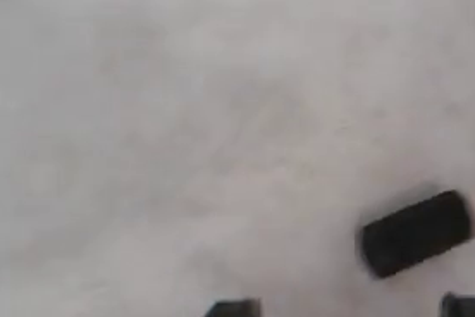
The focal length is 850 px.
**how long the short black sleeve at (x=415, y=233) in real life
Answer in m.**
It's about 0.039 metres long.

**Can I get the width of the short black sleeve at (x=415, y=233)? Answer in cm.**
Close to 1.8 centimetres.

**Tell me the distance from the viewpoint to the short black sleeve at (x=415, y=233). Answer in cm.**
The camera is 27.0 centimetres from the short black sleeve at (x=415, y=233).

